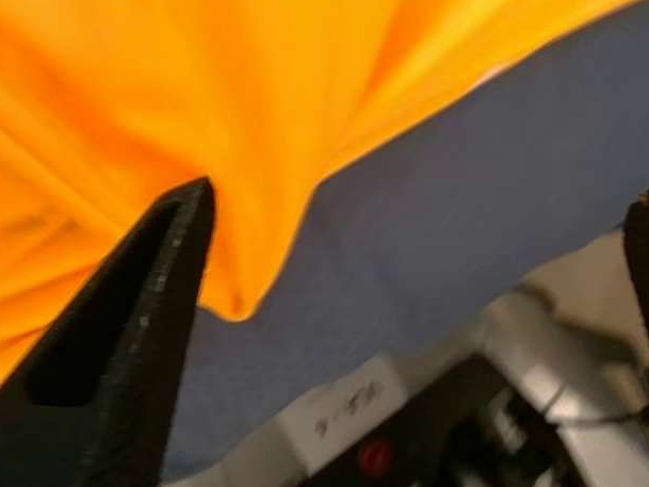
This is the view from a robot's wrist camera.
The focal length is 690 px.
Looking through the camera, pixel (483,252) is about 274 mm away.
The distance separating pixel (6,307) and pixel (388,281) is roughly 128 mm.
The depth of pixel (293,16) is 179 mm.
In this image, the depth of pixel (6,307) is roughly 180 mm.
